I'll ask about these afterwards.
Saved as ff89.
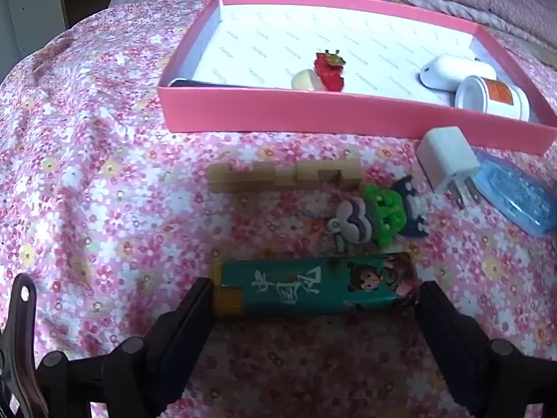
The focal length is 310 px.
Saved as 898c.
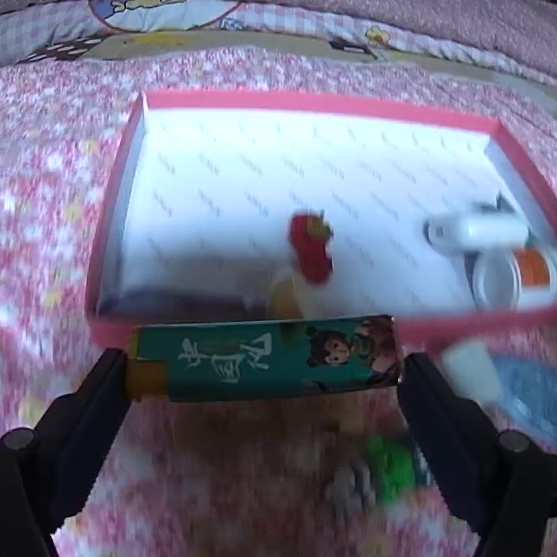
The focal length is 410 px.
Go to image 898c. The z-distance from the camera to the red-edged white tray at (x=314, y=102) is eleven inches.
